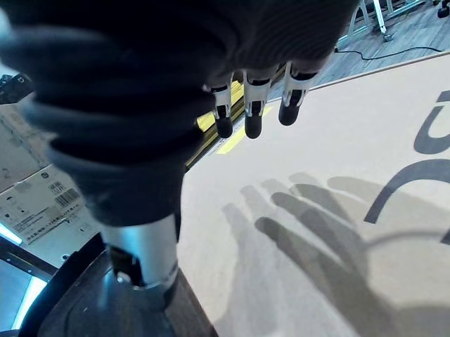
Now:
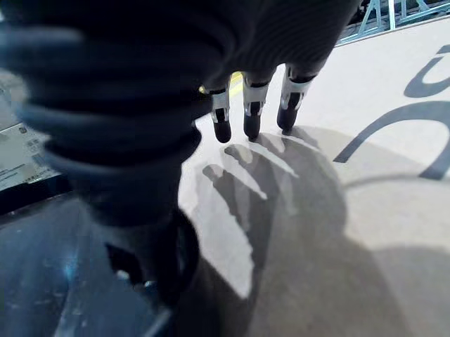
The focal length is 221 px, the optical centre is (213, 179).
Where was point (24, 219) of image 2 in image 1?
[82, 288]
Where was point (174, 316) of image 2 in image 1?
out of view
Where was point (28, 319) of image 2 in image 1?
out of view
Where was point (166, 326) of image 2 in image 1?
out of view
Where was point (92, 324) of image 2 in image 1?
out of view
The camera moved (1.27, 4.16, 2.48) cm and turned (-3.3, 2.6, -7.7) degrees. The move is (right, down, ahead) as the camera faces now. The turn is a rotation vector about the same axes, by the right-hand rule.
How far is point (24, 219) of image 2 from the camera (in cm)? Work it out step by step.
Match in image 1: (82, 288)
Lens distortion: small
With the camera's turn undone = (82, 288) rotated by (3.3, -2.6, 7.7) degrees = (59, 257)
Parallax in y = 257 - 219 = 38 px
Pixels from centre = 257 - 179 = 78 px
Depth = (focal length · move down - pixels from centre · move ahead) / parallax = (221 · 4.16 - 78 · 2.48) / 38 = (919.36 - 193.44) / 38 = 725.92 / 38 = 19.1 cm
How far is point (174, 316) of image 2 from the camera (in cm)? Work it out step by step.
Match in image 1: out of view, so can't triangulate
Depth by eye ≈ 7.4 cm
